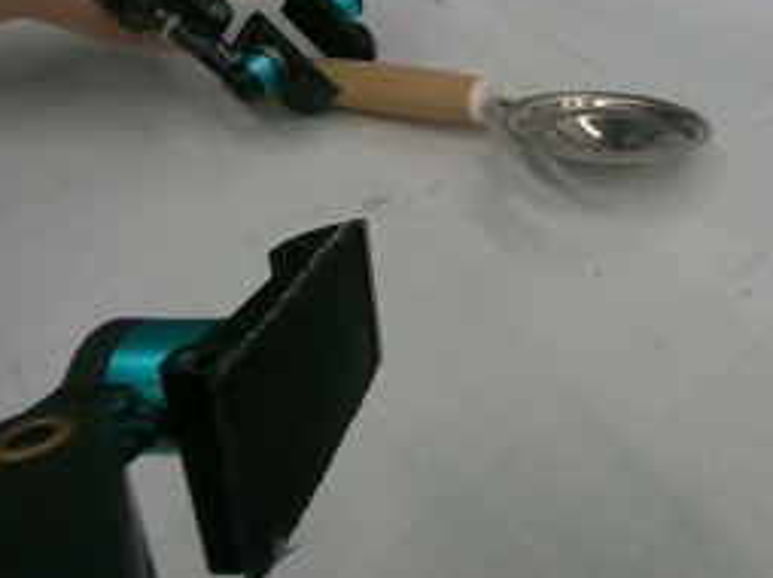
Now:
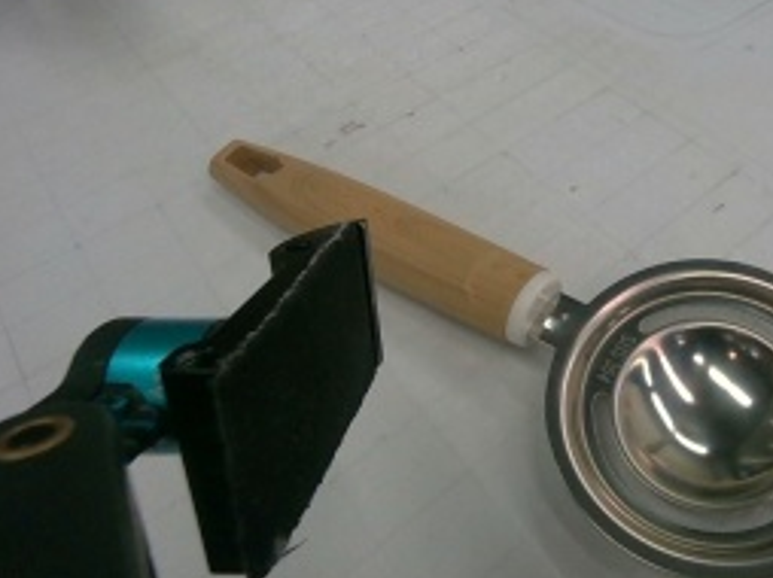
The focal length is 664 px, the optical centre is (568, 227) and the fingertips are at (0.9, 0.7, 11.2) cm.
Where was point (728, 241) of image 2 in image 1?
[755, 332]
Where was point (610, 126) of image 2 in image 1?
[633, 205]
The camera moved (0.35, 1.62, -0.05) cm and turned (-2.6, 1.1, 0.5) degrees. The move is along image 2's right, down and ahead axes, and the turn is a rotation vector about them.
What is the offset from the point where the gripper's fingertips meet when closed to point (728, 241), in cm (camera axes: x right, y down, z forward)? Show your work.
Same point in image 1: (755, 332)
Lens distortion: small
Without the rotation = (755, 332) rotated by (2.6, -1.1, -0.5) degrees = (741, 299)
Shift in y = 299 - 241 = 58 px
Pixels from centre = 299 - 227 = 72 px
Depth = (focal length * move down - pixels from centre * move ahead) / shift = (664 * 1.62 - 72 * (-0.05)) / 58 = (1075.68 - (-3.6)) / 58 = 1079.28 / 58 = 18.6 cm
Right of the camera = (x - centre x) * depth / focal length = (728 - 568) * 18.6 / 664 = 4.5 cm
Down from the camera = (y - centre y) * depth / focal length = (241 - 227) * 18.6 / 664 = 0.4 cm
From the fingertips = (right, down, depth) - fingertips = (4.5, 0.4, 18.6) - (0.9, 0.7, 11.2) = (3.6, -0.3, 7.4) cm
Between the fingers? no
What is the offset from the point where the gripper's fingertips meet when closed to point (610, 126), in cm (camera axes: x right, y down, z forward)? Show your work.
Same point in image 1: (633, 205)
Lens distortion: small
Without the rotation = (633, 205) rotated by (2.6, -1.1, -0.5) degrees = (620, 174)
Shift in y = 174 - 126 = 48 px
Pixels from centre = 174 - 227 = -53 px
Depth = (focal length * move down - pixels from centre * move ahead) / shift = (664 * 1.62 - (-53) * (-0.05)) / 48 = (1075.68 - 2.65) / 48 = 1073.03 / 48 = 22.4 cm
Right of the camera = (x - centre x) * depth / focal length = (610 - 568) * 22.4 / 664 = 1.4 cm
Down from the camera = (y - centre y) * depth / focal length = (126 - 227) * 22.4 / 664 = -3.4 cm
From the fingertips = (right, down, depth) - fingertips = (1.4, -3.4, 22.4) - (0.9, 0.7, 11.2) = (0.5, -4.1, 11.2) cm
Between the fingers? no
